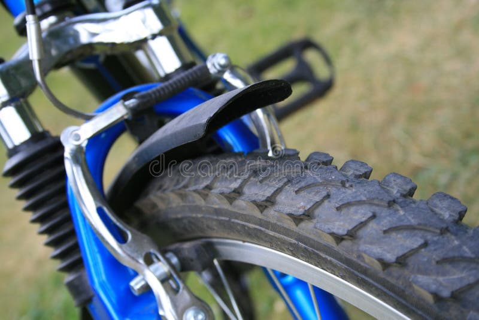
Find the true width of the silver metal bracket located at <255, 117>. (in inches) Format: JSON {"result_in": 0.7}
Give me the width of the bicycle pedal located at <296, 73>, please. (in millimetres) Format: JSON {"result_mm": 83}
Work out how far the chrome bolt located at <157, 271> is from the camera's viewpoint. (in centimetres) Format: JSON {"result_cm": 40.8}
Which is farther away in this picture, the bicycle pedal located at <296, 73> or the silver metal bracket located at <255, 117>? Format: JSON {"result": "bicycle pedal"}
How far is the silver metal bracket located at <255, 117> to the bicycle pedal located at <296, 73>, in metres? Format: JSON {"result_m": 0.280}
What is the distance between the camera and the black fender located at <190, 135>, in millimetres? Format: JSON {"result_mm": 378}
